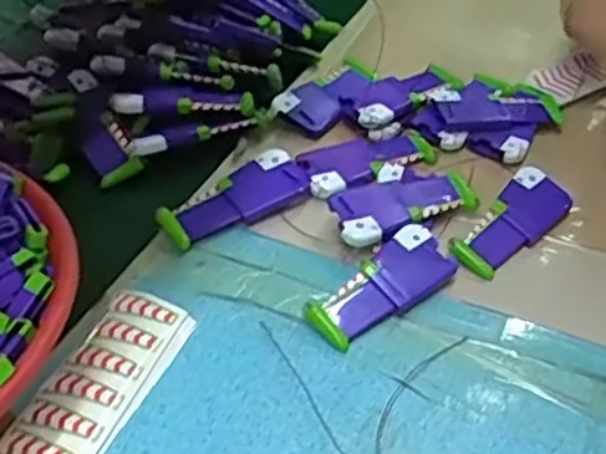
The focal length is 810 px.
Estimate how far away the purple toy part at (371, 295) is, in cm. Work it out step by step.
Edges: (320, 334), (437, 241)
Real size ≈ 10.9 cm
Size in the image = √((437 - 320)² + (334 - 241)²) = 149 px
Depth = focal length · real size / size in the image = 810 · 10.9 / 149 = 59.3 cm
